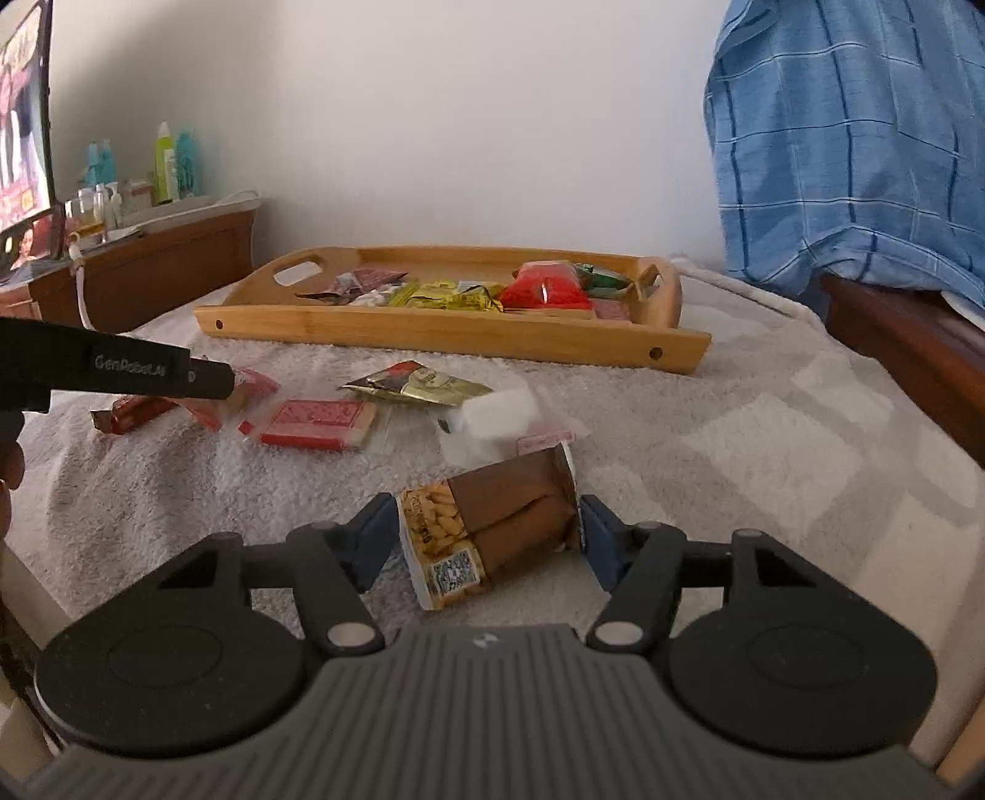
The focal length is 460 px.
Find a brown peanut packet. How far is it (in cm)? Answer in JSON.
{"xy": [473, 528], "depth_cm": 12.6}
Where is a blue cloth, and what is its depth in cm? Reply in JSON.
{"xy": [812, 148], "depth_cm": 44.9}
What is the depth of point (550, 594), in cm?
13.3
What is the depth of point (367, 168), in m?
0.720
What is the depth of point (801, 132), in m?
0.449
